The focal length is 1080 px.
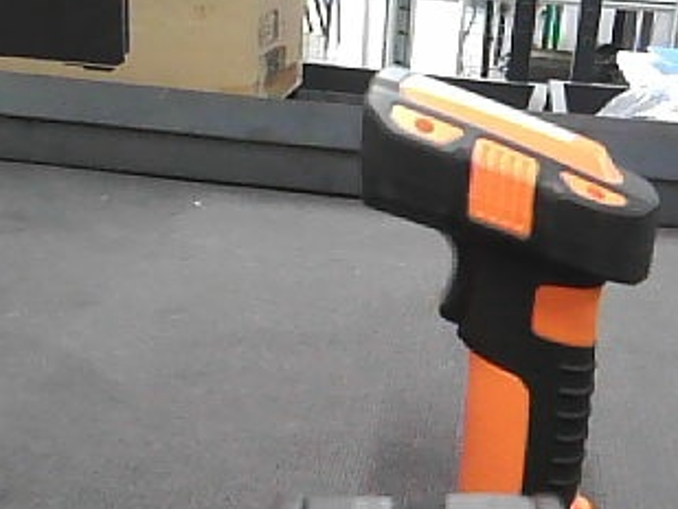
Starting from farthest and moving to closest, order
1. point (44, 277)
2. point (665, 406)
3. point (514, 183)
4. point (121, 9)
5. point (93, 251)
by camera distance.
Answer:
point (121, 9), point (93, 251), point (44, 277), point (665, 406), point (514, 183)

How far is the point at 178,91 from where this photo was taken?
0.943 meters

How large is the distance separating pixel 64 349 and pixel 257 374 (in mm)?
108

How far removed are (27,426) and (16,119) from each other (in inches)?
20.46

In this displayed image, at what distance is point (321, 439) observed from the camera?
51.7cm

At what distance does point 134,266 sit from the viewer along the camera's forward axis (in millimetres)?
740

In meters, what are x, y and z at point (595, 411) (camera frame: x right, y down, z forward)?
(0.134, 0.082, 0.553)

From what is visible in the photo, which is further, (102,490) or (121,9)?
(121,9)

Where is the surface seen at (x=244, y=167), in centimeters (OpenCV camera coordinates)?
(-8.2, -7.5, 95.3)

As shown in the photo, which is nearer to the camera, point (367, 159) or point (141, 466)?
point (367, 159)

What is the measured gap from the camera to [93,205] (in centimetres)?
87.4

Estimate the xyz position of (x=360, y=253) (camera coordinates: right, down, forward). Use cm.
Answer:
(1.6, -0.1, 78.7)

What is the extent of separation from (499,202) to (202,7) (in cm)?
68.2

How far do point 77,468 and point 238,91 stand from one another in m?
0.553

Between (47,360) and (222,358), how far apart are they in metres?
0.092

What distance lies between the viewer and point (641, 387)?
58.5 cm

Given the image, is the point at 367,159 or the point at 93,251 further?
the point at 93,251

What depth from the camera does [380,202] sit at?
0.345m

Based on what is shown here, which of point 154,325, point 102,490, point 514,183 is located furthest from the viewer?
point 154,325

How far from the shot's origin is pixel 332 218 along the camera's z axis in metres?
0.874

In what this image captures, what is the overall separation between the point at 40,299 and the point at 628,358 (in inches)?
14.05

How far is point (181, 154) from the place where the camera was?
0.961 m

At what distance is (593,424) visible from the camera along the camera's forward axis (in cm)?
53.9
